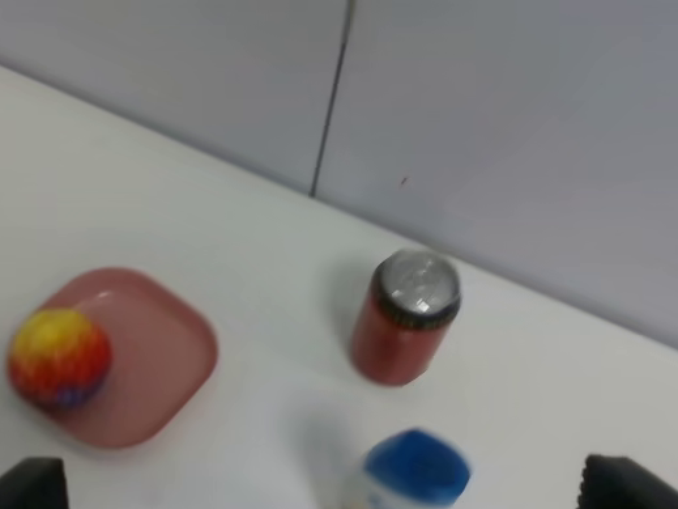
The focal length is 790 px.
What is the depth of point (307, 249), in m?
0.668
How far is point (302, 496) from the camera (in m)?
0.566
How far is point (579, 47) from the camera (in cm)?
48.4
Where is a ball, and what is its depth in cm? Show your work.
Position in the image: (60, 352)
Opposite edges: (18, 329), (98, 389)
Size in pixels = √((98 - 18)² + (389 - 329)²) = 100 px
True size ≈ 6.6 cm
Depth = focal length × true size / size in pixels = 790 × 6.6 / 100 = 52.1 cm
